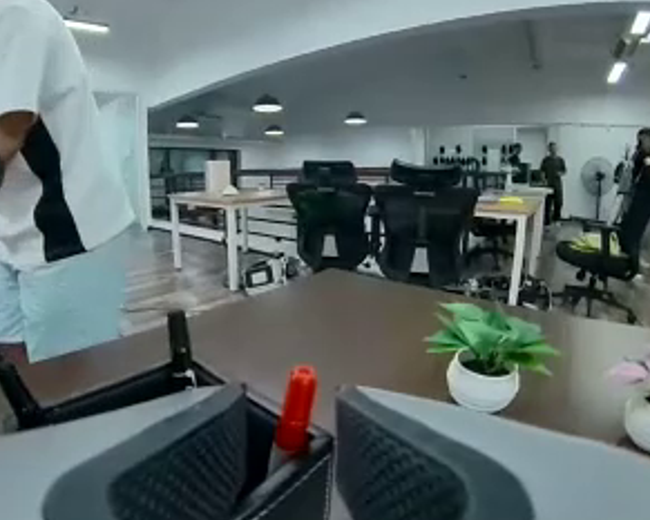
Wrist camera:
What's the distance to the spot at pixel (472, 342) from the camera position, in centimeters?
29.9cm

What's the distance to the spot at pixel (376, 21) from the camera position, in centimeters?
251.8cm

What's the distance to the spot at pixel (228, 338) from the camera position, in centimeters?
47.1cm

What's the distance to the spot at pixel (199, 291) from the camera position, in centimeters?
259.3cm

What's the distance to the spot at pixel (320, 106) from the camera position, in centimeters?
443.7cm

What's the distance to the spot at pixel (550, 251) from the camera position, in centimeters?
357.9cm

